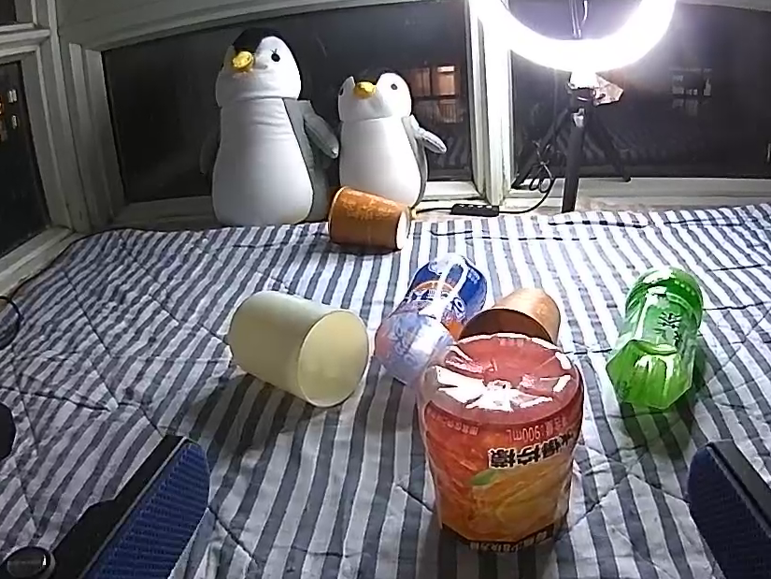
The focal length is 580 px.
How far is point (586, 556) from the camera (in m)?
0.284
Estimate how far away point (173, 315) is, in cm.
57.2
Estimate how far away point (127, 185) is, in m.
0.947
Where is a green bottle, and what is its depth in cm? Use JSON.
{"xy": [653, 354], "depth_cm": 37.7}
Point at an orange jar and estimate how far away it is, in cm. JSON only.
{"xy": [502, 400], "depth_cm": 26.9}
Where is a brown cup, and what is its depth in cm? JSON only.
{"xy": [362, 219], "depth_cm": 67.6}
